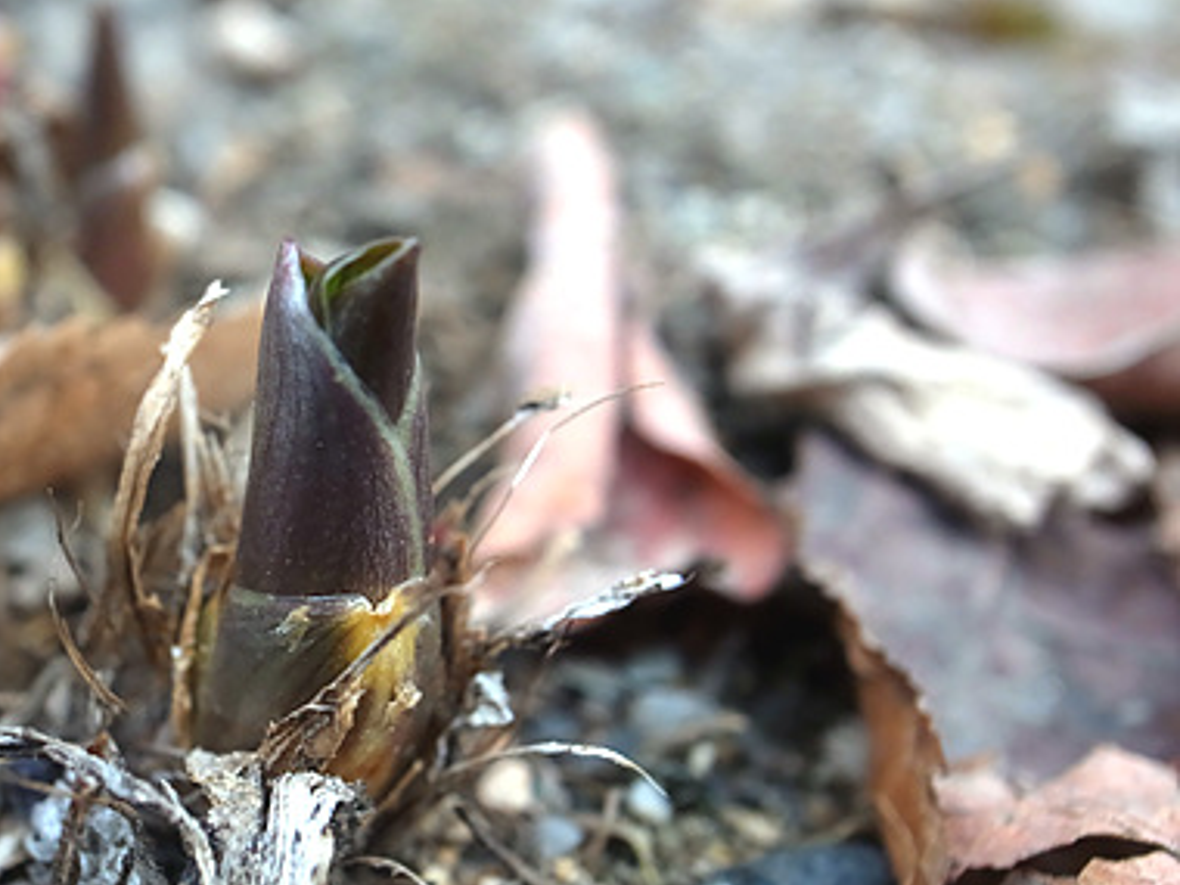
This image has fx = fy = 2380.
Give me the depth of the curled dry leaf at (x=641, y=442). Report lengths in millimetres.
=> 242 mm.
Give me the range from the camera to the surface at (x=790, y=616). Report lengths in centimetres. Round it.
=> 23 cm.
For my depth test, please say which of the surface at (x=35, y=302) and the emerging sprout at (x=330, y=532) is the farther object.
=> The surface at (x=35, y=302).
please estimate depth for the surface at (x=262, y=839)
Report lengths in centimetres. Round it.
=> 17 cm.
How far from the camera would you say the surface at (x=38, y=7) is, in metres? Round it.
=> 0.32 m.
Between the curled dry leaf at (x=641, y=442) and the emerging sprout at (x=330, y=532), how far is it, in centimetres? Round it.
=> 8 cm.
